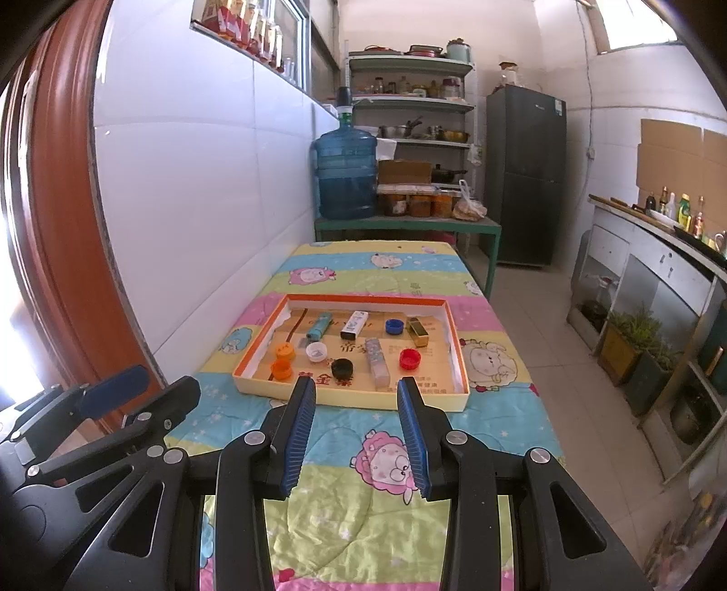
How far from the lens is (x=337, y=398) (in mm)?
325

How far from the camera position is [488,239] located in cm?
220.6

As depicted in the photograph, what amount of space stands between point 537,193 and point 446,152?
2.777ft

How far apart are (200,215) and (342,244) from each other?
54.2 cm

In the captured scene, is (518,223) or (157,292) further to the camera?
(518,223)

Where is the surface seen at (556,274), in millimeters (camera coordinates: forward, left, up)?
(1926, -1677, 309)

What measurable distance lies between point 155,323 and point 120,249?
0.114m

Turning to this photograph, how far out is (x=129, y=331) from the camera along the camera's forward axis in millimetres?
258

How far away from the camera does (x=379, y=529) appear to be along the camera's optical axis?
0.201 m

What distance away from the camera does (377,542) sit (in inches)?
7.47

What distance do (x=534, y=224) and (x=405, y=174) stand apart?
1.374 meters

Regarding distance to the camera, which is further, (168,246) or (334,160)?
(334,160)

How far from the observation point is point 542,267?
205.7 centimetres

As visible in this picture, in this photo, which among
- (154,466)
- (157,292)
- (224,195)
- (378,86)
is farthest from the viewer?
(378,86)

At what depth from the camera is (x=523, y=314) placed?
1.458 meters

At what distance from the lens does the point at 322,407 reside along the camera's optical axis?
0.332 m

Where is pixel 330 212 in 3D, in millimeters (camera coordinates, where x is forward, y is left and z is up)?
(1166, 121, 432)

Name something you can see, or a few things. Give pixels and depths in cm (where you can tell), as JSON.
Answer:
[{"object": "shallow orange-rimmed cardboard tray", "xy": [459, 359], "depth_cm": 36.6}, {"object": "counter", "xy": [654, 255]}]
